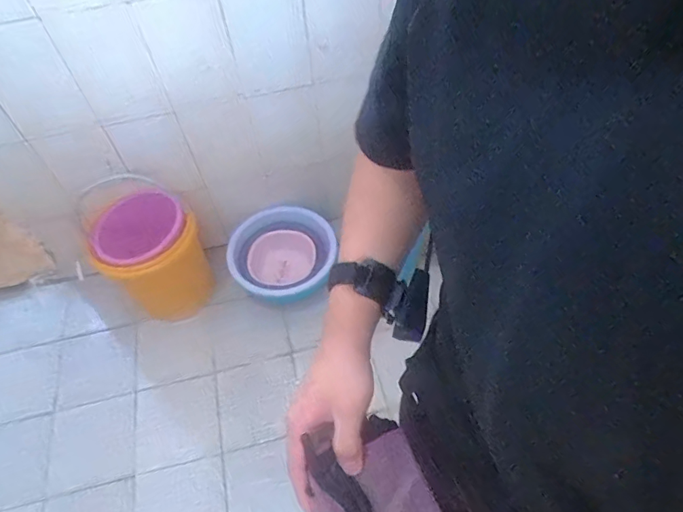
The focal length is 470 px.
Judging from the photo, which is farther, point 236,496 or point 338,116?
point 338,116

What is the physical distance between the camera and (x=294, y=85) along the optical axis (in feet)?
4.370

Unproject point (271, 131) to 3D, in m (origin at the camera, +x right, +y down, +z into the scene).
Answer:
(-0.214, -0.383, 1.430)

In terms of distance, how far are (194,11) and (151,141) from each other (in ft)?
1.286

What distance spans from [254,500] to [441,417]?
94.6 cm

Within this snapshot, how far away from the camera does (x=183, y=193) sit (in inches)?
56.42

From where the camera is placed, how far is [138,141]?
1.264m

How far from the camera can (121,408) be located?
138.2 cm

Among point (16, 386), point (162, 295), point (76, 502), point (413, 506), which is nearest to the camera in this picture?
point (413, 506)

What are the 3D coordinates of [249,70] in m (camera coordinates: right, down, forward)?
(-0.239, -0.480, 1.210)

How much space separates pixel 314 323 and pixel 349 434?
3.703 feet

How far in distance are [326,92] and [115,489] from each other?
1.270 metres

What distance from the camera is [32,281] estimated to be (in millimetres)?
1540

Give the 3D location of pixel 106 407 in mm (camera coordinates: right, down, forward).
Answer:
(-699, 450, 1387)

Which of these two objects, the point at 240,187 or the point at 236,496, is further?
the point at 240,187

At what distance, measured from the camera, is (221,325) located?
59.66 inches

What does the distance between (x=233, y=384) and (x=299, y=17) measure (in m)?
1.038

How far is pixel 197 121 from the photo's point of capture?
1.319m

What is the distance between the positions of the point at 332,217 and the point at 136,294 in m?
0.765

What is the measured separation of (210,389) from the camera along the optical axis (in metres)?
1.400

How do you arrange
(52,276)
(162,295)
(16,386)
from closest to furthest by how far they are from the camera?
(16,386) → (52,276) → (162,295)

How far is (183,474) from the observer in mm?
1262

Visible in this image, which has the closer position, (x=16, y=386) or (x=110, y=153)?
(x=110, y=153)
